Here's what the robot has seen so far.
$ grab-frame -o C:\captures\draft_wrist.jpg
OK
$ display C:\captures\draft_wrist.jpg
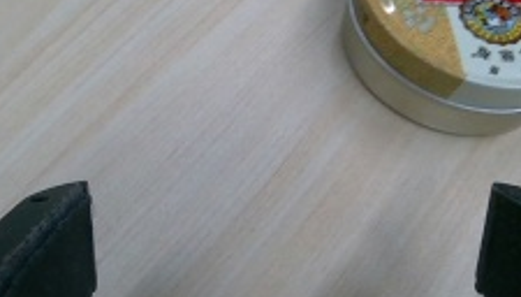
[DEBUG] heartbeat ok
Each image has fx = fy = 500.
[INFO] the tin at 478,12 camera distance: 0.138 m.
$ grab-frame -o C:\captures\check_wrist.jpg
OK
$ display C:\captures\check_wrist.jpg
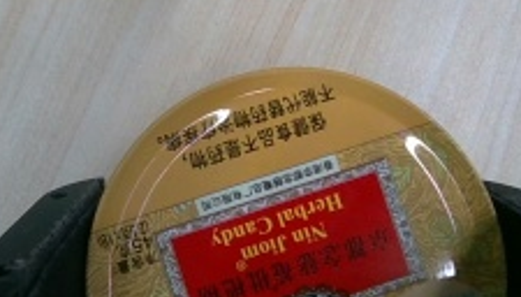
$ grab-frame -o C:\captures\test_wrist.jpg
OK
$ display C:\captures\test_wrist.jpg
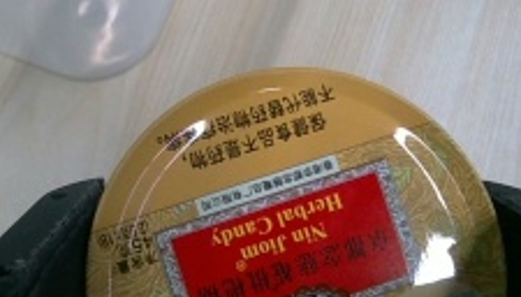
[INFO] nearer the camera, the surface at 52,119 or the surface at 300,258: The surface at 300,258.
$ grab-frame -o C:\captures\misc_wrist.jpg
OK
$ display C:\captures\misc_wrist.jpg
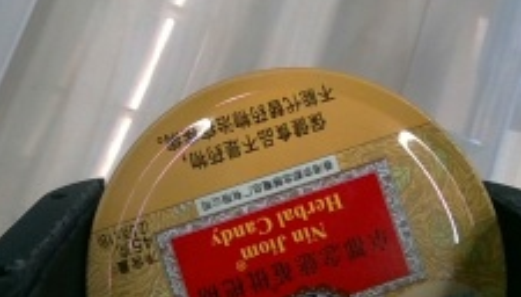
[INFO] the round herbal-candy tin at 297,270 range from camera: 0.079 m.
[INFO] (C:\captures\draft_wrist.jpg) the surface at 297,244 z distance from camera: 0.129 m.
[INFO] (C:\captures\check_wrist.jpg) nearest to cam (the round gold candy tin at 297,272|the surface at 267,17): The round gold candy tin at 297,272.
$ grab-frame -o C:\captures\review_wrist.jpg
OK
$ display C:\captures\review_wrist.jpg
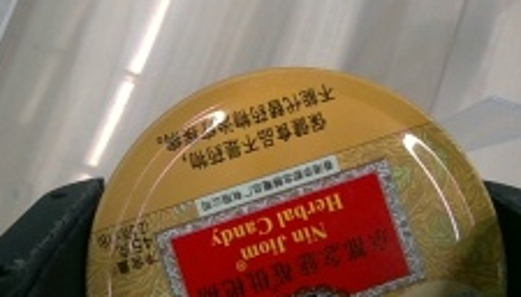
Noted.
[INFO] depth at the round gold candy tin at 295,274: 0.078 m.
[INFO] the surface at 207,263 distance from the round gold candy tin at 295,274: 0.014 m.
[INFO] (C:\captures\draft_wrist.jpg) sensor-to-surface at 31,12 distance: 0.156 m.
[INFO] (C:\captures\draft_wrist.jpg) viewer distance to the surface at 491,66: 0.129 m.
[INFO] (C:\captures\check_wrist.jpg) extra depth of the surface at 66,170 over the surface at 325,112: 0.044 m.
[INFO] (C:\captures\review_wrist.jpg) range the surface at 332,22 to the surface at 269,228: 0.157 m.
